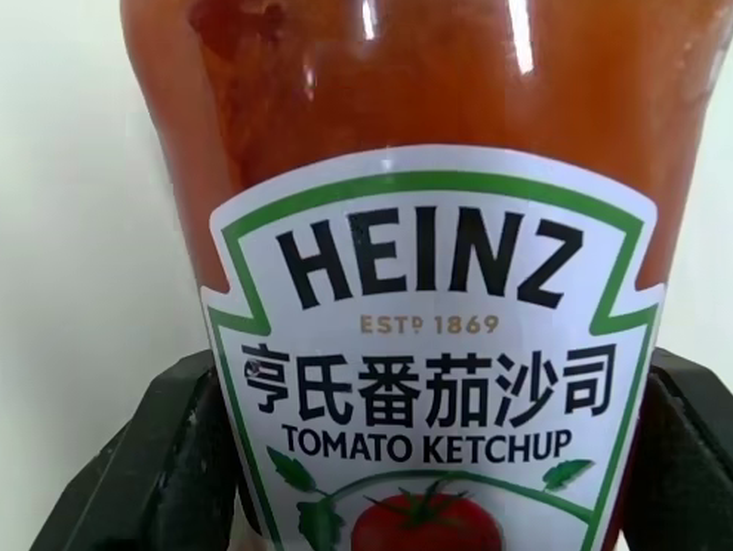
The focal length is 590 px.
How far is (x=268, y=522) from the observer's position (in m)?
0.070

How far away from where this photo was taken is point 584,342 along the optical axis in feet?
0.201

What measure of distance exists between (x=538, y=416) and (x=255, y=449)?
0.032 m

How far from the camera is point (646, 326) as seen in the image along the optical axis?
6.5 centimetres

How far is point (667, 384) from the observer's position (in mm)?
73

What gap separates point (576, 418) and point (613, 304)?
0.043 feet

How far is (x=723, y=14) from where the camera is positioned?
64 mm

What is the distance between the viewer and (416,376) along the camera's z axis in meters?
0.060

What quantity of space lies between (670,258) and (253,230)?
4.7 cm

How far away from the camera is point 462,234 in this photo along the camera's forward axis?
0.058 meters

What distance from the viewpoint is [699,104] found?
0.066 m

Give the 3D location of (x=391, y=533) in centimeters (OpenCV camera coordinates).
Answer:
(0.3, 2.9, 6.5)

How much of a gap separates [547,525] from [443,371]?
0.023m

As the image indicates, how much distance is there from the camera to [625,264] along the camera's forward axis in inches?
2.41

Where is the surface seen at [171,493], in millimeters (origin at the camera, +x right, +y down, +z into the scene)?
(-21, 23, 60)

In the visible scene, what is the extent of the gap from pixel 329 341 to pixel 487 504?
0.99 inches

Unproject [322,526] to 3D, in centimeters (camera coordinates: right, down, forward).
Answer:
(-0.5, 2.9, 6.6)

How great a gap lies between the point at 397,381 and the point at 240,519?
35 millimetres
